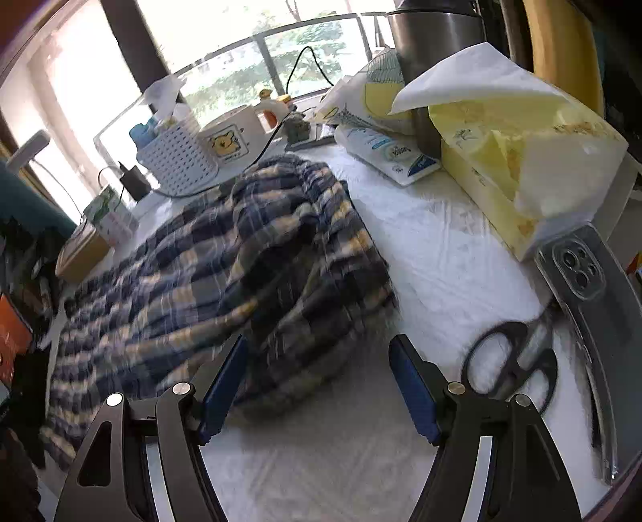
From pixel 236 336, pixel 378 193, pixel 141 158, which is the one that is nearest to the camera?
pixel 236 336

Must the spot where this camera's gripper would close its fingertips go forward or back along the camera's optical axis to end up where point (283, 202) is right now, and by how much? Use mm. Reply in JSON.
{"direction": "forward", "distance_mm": 23}

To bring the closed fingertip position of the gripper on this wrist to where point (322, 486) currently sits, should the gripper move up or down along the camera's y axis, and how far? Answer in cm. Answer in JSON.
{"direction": "down", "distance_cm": 6.5}

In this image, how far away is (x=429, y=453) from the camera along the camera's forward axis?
8.3 cm

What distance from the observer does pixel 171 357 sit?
0.130 metres

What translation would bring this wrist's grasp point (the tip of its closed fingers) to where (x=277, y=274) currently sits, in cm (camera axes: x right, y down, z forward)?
(-2.4, -3.7, 0.6)

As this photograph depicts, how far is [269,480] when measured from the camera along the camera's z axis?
0.094 metres

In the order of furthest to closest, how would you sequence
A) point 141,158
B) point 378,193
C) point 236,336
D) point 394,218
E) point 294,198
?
point 141,158, point 378,193, point 394,218, point 294,198, point 236,336

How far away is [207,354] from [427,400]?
0.373 ft

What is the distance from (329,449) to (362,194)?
19.0cm

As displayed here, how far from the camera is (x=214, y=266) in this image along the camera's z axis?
6.51 inches

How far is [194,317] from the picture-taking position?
146mm

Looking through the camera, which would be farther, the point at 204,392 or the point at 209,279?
the point at 209,279

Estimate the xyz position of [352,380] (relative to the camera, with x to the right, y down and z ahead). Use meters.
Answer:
(0.017, 0.054, 0.118)

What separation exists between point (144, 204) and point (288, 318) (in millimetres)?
446

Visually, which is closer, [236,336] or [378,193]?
[236,336]

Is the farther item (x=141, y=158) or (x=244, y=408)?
(x=141, y=158)

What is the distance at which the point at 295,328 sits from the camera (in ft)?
0.350

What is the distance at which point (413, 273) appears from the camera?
5.68 inches

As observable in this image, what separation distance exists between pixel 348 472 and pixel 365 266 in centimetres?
9.9

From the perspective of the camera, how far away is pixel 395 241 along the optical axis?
163 mm

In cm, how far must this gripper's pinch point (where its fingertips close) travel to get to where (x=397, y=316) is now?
4.5

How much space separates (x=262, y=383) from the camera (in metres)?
0.105

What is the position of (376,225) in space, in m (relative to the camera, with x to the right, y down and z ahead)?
(0.042, -0.037, 0.177)

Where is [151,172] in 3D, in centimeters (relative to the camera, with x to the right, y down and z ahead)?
(-26.5, -16.2, 30.0)

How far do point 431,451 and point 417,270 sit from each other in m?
0.104

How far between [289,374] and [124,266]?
0.935ft
